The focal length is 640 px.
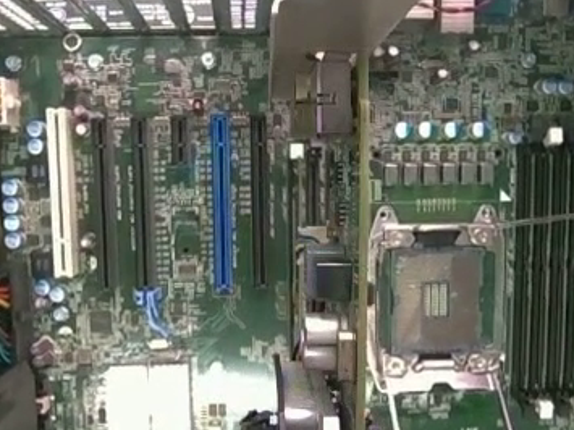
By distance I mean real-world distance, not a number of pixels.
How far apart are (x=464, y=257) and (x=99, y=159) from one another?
201 mm

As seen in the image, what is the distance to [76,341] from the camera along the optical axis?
0.337 m

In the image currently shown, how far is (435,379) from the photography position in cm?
34.0

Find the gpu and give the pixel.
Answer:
(359, 270)

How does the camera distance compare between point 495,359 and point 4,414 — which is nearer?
point 4,414

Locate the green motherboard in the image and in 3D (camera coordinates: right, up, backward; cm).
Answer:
(167, 223), at (-6.3, -0.5, -33.7)

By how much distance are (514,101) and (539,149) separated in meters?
0.029

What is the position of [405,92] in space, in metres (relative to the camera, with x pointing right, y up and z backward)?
(0.062, 0.064, -0.342)

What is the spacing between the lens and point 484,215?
0.348 metres

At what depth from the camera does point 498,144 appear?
1.138 feet

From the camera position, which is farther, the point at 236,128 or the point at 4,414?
the point at 236,128

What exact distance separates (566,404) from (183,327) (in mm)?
211

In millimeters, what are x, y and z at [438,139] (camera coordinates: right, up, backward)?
(81, 40, -344)

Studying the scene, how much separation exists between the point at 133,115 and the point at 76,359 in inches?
5.26

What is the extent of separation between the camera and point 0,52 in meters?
0.327

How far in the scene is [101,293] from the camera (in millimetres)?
337

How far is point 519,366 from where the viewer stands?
350 millimetres

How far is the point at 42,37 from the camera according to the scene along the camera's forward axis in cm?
32.8
